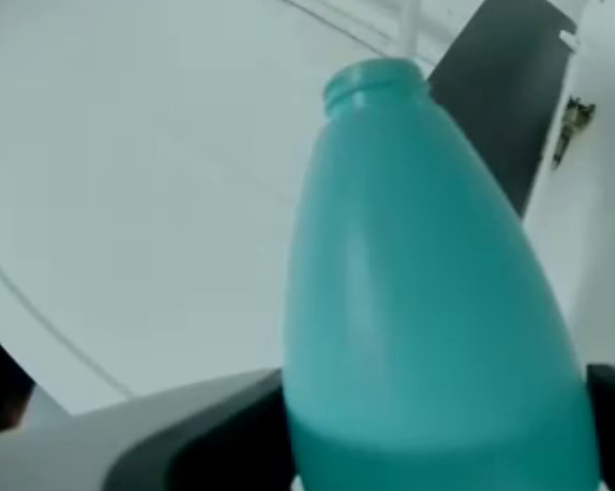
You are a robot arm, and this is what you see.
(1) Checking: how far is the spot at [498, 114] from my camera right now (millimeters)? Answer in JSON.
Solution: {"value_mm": 446}
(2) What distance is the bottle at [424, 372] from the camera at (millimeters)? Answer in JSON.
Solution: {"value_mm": 67}
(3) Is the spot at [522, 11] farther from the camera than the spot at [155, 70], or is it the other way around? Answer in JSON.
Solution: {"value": "spot at [155, 70]"}
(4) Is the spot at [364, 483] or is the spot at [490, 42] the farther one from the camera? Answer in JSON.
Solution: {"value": "spot at [490, 42]"}
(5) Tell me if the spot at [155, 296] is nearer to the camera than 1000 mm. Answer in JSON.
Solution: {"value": true}
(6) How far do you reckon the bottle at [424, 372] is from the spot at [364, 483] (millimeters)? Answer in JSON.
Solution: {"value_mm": 33}
